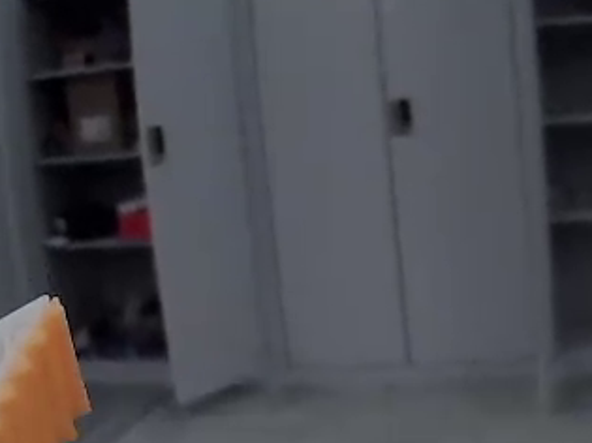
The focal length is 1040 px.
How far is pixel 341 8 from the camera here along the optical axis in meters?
3.499

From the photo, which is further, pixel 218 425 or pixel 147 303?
pixel 147 303

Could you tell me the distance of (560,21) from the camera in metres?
3.356

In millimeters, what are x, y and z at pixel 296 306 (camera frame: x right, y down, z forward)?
(-3, 310, 3761)

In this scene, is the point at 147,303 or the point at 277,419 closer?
the point at 277,419

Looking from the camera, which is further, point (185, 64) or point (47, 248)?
point (47, 248)

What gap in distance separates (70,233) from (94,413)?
2.612 feet

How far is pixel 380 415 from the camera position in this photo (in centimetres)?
337.1

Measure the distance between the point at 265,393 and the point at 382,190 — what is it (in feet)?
2.852

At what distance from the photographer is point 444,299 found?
3573 millimetres

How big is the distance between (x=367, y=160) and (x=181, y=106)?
2.206 feet

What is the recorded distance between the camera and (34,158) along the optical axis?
3.976 meters

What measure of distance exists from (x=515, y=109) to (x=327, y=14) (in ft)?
2.385

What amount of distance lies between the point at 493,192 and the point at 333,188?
56.2 cm

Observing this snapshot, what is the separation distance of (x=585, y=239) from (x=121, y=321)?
6.241 ft

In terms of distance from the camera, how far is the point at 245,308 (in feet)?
12.168

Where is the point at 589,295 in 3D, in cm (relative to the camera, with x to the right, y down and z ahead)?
(107.7, 28.1, 371.7)

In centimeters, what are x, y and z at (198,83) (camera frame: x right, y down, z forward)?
(-34.2, -46.7, 351.2)

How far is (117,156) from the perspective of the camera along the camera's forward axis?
3.936 meters

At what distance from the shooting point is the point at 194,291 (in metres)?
3.547

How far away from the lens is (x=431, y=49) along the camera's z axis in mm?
3422
